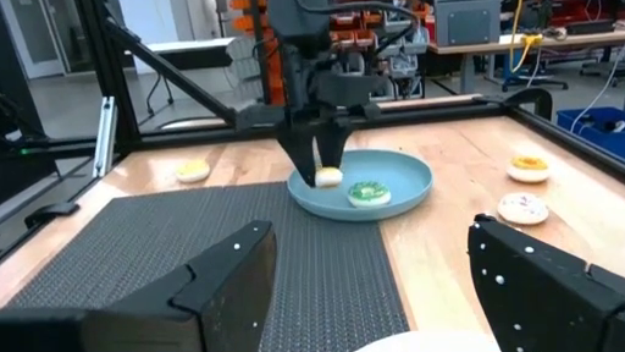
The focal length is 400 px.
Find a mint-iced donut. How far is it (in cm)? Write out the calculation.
Location: (369, 194)
Edges: (348, 194), (390, 194)
Apparent size = 390 − 348 = 42 px
True size ≈ 4.9 cm
Depth = focal length × true size ÷ apparent size = 400 × 4.9 ÷ 42 = 46.7 cm
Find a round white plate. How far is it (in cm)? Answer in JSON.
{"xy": [463, 348], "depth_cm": 24.9}
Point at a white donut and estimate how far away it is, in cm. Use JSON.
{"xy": [523, 209], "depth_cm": 41.0}
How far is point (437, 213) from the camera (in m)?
0.438
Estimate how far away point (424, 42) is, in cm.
238.0
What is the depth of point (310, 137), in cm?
43.7
